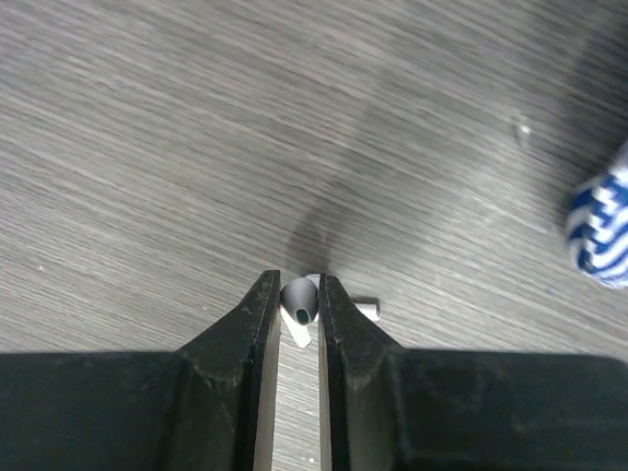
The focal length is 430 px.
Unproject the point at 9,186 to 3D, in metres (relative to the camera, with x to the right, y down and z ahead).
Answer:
(-0.112, -0.018, 0.153)

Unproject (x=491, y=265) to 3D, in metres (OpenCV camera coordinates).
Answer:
(0.062, 0.010, 0.151)

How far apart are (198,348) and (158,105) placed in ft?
0.281

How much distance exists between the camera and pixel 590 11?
0.110 meters

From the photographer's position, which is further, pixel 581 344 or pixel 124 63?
pixel 581 344

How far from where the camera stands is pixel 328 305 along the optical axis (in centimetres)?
11.0

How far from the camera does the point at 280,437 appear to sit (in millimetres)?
213

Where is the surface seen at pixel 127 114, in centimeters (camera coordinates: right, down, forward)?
(-6.0, -3.9, 13.5)

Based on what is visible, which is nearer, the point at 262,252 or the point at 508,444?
the point at 508,444

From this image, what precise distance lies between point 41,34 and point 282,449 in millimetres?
206

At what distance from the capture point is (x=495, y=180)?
13.5cm

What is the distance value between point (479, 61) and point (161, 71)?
0.092m

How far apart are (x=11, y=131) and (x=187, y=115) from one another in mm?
64

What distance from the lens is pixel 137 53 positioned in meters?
0.125

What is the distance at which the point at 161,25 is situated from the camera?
0.121m

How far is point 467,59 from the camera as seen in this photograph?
0.387ft

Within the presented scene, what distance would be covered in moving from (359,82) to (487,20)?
0.120 ft

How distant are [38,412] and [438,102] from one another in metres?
0.121

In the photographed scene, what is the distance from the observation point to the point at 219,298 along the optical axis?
17.1cm

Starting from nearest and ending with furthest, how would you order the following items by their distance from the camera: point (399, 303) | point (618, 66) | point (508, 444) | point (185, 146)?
point (508, 444) → point (618, 66) → point (185, 146) → point (399, 303)

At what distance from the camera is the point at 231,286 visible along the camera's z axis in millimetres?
167

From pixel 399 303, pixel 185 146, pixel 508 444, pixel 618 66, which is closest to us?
pixel 508 444

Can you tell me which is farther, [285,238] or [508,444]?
[285,238]
